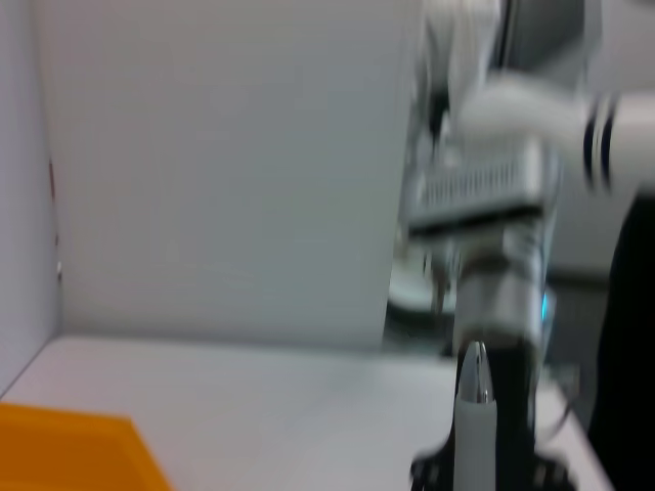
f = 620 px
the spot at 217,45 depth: 66.3 cm
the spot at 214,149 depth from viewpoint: 70.7 cm
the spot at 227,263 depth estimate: 75.5 cm
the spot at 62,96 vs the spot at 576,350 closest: The spot at 62,96
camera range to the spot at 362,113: 68.9 cm
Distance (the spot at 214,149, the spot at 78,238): 20.2 cm
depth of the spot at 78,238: 75.1 cm
